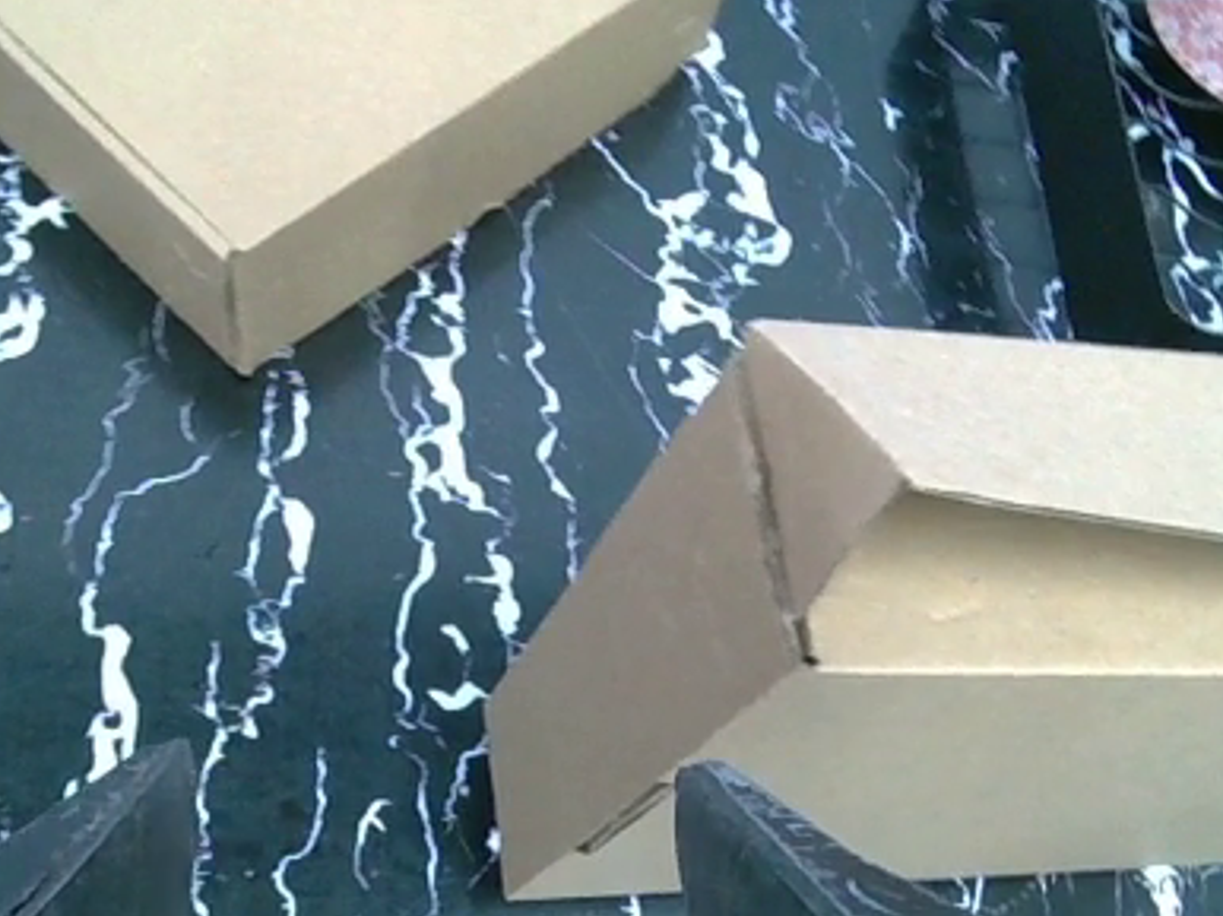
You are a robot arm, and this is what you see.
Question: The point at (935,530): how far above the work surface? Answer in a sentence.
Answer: It's 0.21 m up.

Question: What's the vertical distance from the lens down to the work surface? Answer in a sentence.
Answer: The camera is at 0.38 m.

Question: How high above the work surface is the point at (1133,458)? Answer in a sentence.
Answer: It's 0.22 m up.

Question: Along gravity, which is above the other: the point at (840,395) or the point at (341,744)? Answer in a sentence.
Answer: The point at (840,395) is higher.

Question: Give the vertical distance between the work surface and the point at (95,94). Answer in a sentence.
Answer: Its height is 0.06 m.

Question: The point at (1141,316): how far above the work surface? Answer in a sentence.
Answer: Its height is 0.06 m.

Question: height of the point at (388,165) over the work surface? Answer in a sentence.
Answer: Its height is 0.06 m.

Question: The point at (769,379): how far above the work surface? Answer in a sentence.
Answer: It's 0.21 m up.

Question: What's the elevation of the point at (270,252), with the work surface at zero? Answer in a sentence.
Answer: Its height is 0.05 m.

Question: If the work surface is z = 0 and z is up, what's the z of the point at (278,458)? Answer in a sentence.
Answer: It's 0.00 m up.

